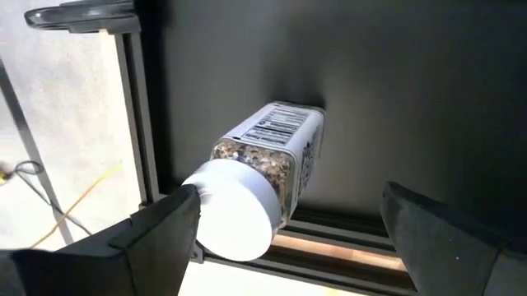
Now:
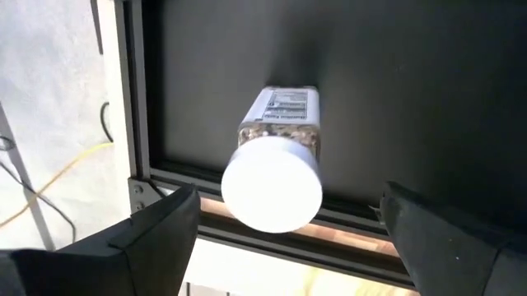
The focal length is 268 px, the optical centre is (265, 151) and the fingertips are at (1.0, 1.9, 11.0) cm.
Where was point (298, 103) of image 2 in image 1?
[290, 125]
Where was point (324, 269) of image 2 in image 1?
[343, 290]
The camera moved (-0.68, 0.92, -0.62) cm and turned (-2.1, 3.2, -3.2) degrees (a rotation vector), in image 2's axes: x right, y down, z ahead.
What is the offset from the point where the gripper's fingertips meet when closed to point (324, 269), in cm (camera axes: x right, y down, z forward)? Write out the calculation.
Same point in image 1: (343, 290)
Lens distortion: small
With the camera's turn undone = (343, 290) rotated by (2.1, -3.2, 3.2) degrees = (318, 280)
Disparity in y = 280 - 269 = 11 px
Pixels from centre = 280 - 151 = 129 px
Depth = (focal length * move down - pixels from centre * move ahead) / disparity = (268 * 0.92 - 129 * (-0.62)) / 11 = (246.56 - (-79.98)) / 11 = 326.54 / 11 = 29.7 cm
Right of the camera = (x - centre x) * depth / focal length = (324 - 265) * 29.7 / 268 = 6.5 cm
Down from the camera = (y - centre y) * depth / focal length = (269 - 151) * 29.7 / 268 = 13.1 cm
Offset = (right, down, depth) - fingertips = (6.5, 13.1, 29.7) - (1.0, 1.9, 11.0) = (5.5, 11.2, 18.7) cm
Would the fingertips close on that exact spot? no
